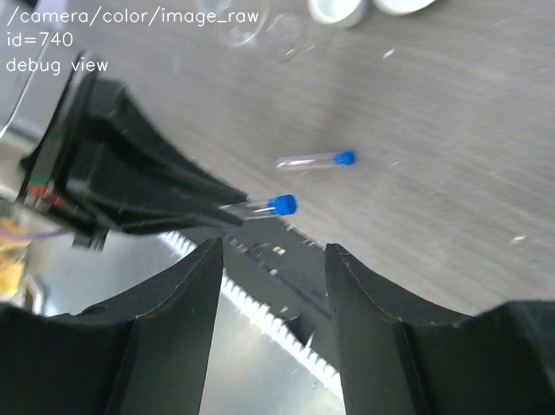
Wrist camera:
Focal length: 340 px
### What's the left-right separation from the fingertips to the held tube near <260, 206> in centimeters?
left 0.9 centimetres

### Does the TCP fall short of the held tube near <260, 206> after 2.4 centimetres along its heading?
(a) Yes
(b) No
a

